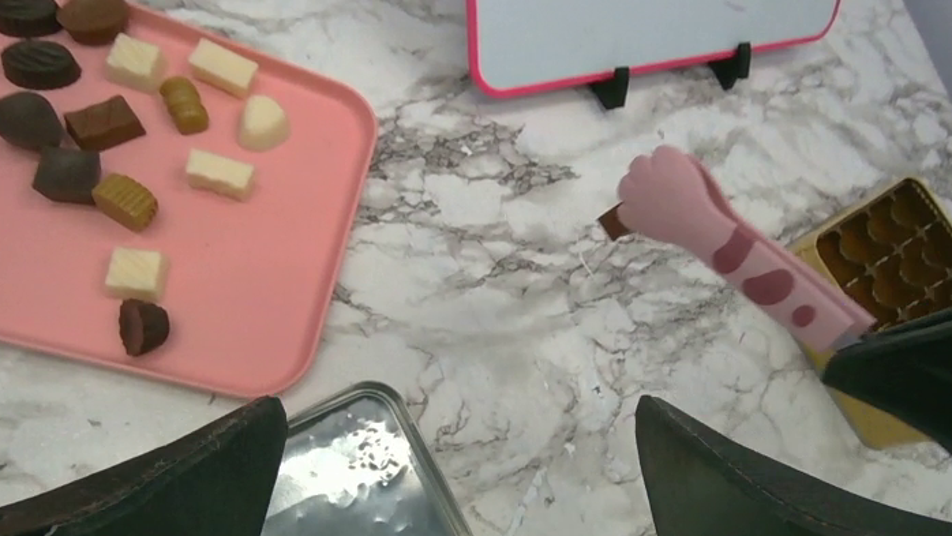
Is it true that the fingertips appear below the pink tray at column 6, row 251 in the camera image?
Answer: Yes
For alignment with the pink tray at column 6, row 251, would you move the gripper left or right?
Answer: Left
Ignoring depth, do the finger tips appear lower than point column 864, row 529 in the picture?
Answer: No
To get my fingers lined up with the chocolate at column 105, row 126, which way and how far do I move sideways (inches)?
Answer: 8.0 inches left
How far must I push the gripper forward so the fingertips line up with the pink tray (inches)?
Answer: 5.8 inches
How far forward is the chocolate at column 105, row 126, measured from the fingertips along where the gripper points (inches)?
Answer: 8.6 inches
